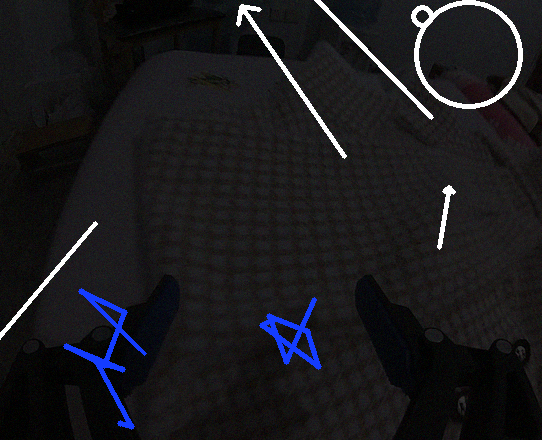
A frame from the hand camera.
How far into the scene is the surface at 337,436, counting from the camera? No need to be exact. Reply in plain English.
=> From the look of it, the surface at 337,436 is 11 cm from the camera.
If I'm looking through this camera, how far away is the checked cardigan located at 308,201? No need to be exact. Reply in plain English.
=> Looking through the camera, the checked cardigan located at 308,201 is about 19 cm away.
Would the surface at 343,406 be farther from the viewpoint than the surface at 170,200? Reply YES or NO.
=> NO
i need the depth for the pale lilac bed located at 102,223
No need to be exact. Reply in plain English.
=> Looking through the camera, the pale lilac bed located at 102,223 is about 17 cm away.
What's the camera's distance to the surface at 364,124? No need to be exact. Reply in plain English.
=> Along the camera's viewing axis, the surface at 364,124 is 26 cm out.
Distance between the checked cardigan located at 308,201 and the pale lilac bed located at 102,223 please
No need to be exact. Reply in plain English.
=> Measured in 3D, the distance from the checked cardigan located at 308,201 to the pale lilac bed located at 102,223 is 15 cm.
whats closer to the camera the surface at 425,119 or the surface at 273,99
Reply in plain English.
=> Of the surface at 425,119 and the surface at 273,99, the shallower in depth is the surface at 273,99.
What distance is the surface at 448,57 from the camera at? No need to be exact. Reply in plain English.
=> The camera's distance to the surface at 448,57 comes out to 132 cm.
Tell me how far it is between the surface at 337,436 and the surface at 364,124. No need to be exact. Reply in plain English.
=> The vector from the surface at 337,436 to the surface at 364,124 has a length of 28 cm.
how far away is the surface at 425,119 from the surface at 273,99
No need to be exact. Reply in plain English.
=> The distance separating the surface at 273,99 and the surface at 425,119 is roughly 20 cm.
